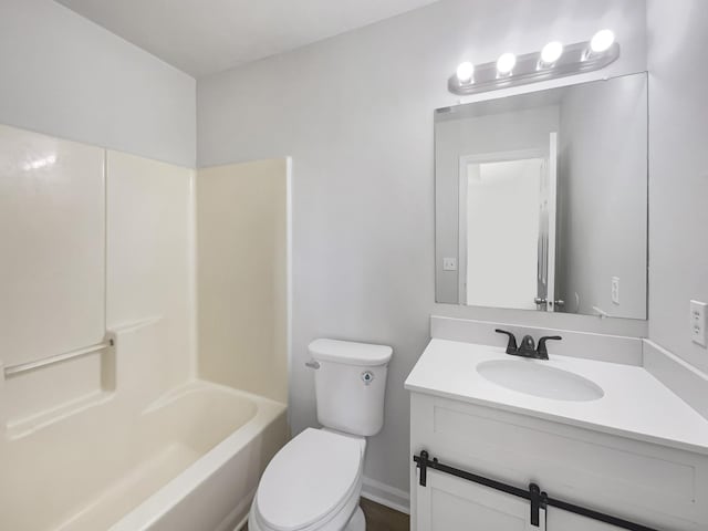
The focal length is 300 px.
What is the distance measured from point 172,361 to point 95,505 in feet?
2.40

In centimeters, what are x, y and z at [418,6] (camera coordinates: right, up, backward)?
(31, 125, -147)

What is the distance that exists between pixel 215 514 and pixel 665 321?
194 centimetres

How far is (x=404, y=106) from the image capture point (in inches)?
60.0

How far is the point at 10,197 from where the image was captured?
1.28 meters

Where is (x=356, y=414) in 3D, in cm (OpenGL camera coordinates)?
(1, -73, -149)

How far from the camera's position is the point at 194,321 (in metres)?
2.10

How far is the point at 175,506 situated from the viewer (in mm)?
1137

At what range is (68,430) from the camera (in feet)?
4.70

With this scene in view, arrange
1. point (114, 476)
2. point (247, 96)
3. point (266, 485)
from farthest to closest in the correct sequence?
point (247, 96) → point (114, 476) → point (266, 485)

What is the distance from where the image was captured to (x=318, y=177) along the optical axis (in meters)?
1.73

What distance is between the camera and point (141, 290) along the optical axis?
5.83ft

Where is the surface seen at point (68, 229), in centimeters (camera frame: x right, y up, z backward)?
(-137, 17, -145)

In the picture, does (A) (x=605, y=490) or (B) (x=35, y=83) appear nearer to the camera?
(A) (x=605, y=490)

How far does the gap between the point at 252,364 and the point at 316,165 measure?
128 cm

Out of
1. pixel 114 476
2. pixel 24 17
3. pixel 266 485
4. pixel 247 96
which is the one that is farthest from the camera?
pixel 247 96

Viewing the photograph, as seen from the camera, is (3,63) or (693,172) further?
(3,63)

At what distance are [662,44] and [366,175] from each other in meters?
1.18

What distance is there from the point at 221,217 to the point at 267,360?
0.96m

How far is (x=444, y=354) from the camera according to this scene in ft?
4.27

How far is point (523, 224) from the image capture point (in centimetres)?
136

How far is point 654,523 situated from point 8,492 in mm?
2226
